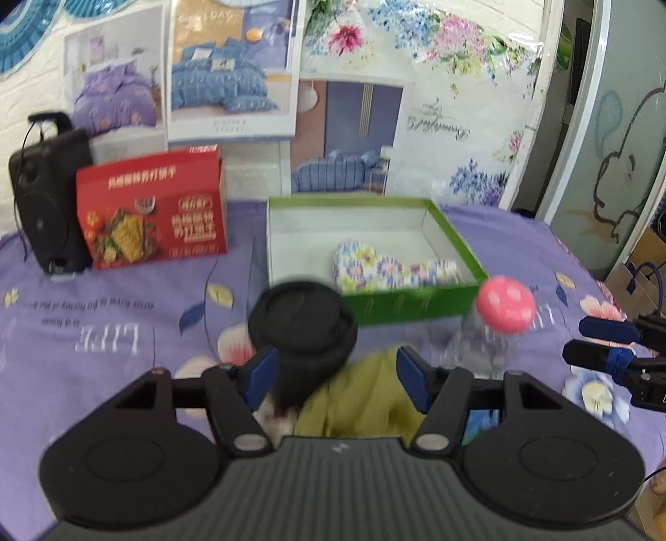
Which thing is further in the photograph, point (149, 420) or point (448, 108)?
point (448, 108)

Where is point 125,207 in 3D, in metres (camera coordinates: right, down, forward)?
(-0.303, -0.097, 0.348)

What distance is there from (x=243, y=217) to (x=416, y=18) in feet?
1.509

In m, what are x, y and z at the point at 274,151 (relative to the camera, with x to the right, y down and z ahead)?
(-0.117, -0.214, 0.491)

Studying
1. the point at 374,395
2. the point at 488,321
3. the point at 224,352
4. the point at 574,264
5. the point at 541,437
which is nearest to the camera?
the point at 541,437

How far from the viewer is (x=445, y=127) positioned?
506 mm

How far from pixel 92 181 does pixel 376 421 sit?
461 millimetres

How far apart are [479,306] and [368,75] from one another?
0.366m

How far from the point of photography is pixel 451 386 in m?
0.087

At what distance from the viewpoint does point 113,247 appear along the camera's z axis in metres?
0.375

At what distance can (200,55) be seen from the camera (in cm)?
34.2

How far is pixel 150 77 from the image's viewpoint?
33.8cm

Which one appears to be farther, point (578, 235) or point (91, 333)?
point (578, 235)

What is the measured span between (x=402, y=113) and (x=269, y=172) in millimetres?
250

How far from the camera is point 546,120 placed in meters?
1.486

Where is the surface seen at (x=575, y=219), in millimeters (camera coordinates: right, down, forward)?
(726, -178, 760)

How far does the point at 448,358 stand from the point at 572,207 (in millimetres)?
741

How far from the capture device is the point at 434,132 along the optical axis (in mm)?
509

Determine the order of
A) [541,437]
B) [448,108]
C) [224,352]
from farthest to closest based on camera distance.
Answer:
[448,108] → [224,352] → [541,437]

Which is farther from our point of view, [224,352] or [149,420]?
[224,352]

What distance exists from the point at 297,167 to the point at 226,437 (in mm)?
516

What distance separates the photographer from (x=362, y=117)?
457 mm

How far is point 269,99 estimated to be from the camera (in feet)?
1.341
